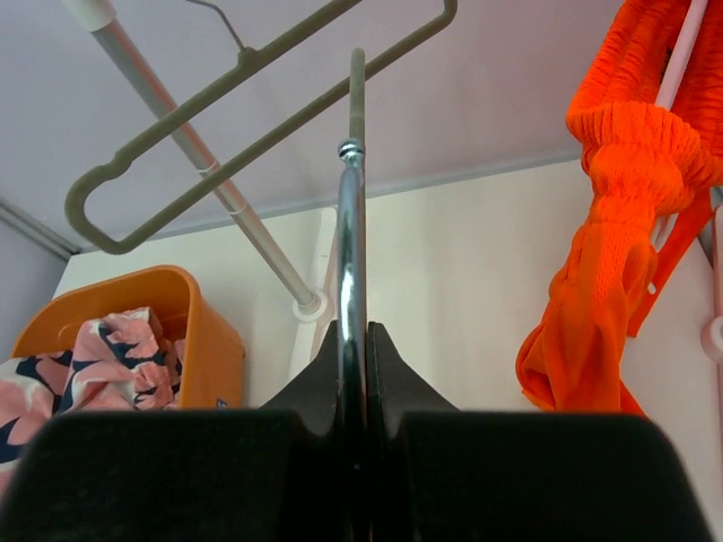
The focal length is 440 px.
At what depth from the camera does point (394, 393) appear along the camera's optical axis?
0.086m

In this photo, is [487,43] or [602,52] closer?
[602,52]

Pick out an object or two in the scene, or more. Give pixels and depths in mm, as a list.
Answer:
- pink patterned shorts [101,360]: 559 mm
- orange shorts [610,248]: 159 mm

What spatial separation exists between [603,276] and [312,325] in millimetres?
513

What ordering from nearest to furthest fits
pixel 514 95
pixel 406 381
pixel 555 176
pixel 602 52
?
pixel 406 381 → pixel 602 52 → pixel 514 95 → pixel 555 176

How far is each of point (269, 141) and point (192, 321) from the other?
0.855 ft

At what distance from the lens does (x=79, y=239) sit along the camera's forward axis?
92.4cm

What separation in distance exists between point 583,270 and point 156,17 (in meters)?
0.579

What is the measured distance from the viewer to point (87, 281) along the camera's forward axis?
86.7 cm

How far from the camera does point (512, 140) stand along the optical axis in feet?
2.248

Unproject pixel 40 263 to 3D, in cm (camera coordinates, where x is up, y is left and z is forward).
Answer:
(2.5, 66.9, 89.8)

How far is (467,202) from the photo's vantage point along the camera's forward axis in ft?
2.311

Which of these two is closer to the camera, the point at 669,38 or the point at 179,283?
the point at 669,38

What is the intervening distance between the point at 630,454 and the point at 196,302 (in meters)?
0.548

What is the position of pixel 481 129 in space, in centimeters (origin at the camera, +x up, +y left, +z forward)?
(22.2, -17.5, 66.6)

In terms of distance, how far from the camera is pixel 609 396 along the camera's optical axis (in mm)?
205

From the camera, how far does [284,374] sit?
63.3cm

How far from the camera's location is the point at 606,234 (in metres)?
0.160
